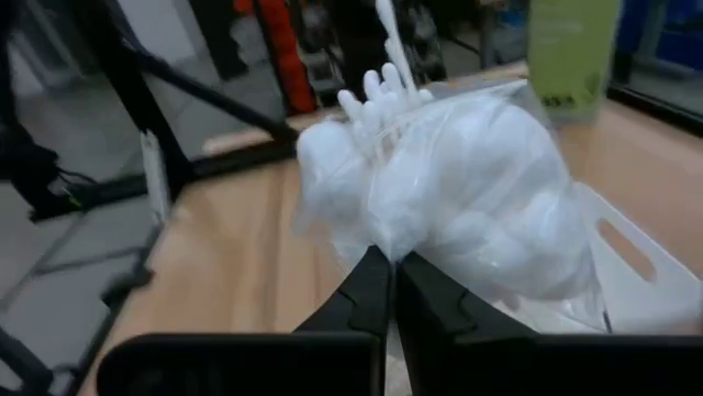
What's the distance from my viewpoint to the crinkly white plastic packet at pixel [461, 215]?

Roughly 11.7 centimetres.

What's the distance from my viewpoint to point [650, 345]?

Roughly 3.4 centimetres.

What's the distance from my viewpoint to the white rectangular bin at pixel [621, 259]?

Roughly 29.7 centimetres.

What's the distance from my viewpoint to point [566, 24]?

Roughly 45.7 centimetres.

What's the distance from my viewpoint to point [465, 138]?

Roughly 11.8 centimetres.

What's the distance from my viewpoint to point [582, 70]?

Roughly 48.1 centimetres.

